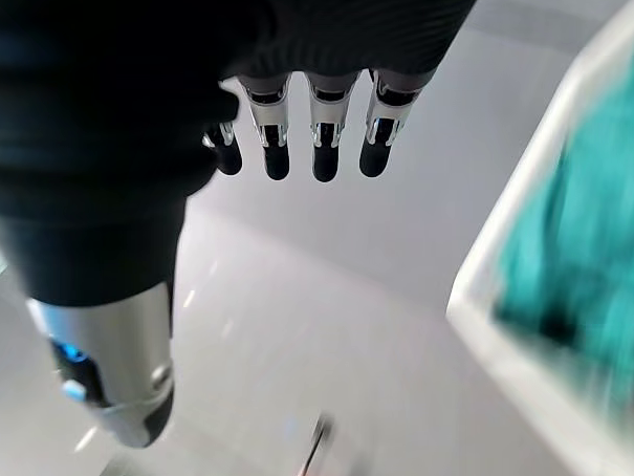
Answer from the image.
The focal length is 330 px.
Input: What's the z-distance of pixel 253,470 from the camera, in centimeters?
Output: Approximately 86.6 cm.
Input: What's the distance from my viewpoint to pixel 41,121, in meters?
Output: Depth: 0.047 m.
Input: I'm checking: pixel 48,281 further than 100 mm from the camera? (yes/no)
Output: no
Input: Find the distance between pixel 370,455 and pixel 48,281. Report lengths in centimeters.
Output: About 96.3 cm.
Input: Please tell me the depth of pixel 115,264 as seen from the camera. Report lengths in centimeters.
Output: Its depth is about 6.5 cm.
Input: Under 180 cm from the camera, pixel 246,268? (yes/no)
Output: yes
